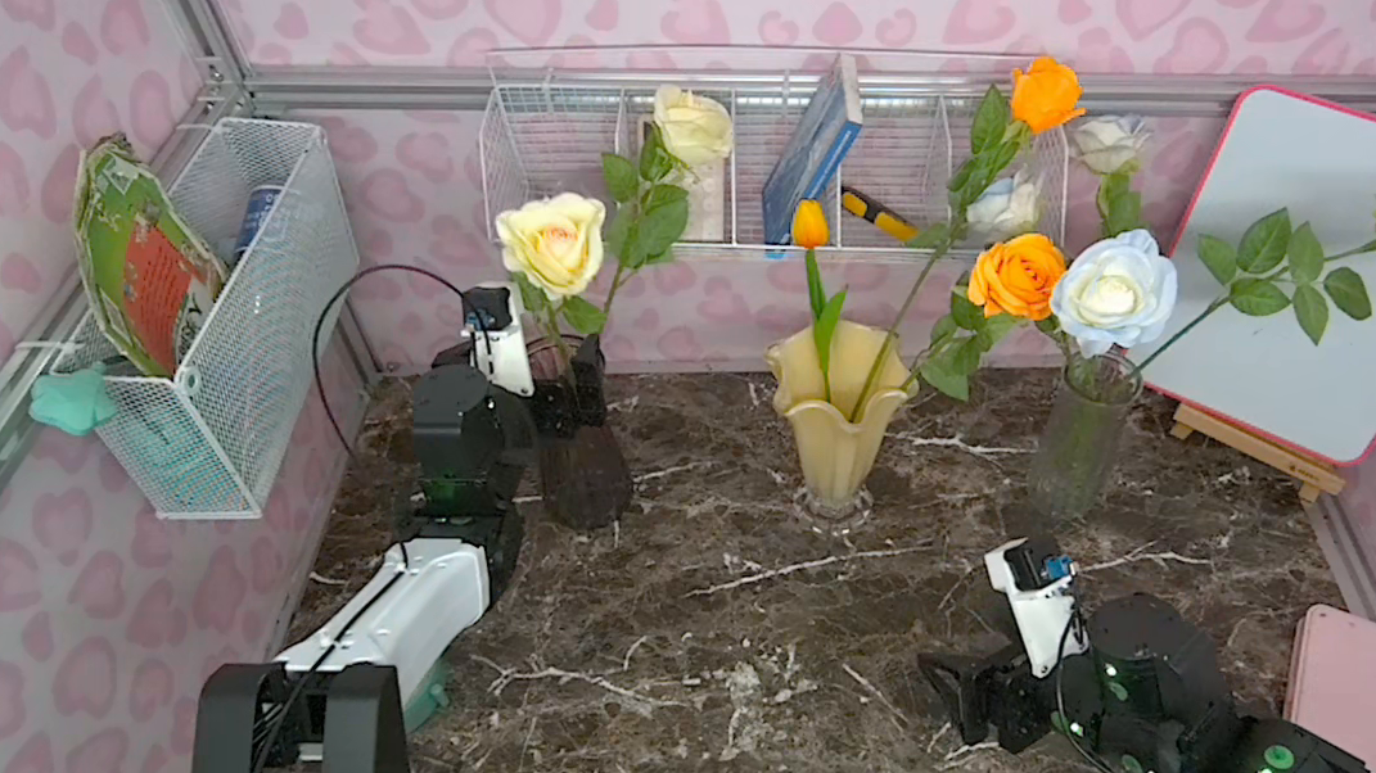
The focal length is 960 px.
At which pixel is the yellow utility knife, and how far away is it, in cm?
(862, 203), 99.8 cm
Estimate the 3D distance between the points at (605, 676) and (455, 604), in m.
0.360
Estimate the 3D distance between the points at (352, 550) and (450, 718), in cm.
24.8
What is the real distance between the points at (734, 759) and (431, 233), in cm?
68.6
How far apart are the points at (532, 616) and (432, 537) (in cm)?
36.0
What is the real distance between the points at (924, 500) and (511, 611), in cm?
47.1
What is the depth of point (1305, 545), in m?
1.058
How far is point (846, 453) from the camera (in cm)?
95.8
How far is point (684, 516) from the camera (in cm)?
109.3
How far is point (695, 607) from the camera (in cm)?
101.3
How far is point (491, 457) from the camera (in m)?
0.716
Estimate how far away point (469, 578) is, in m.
0.649
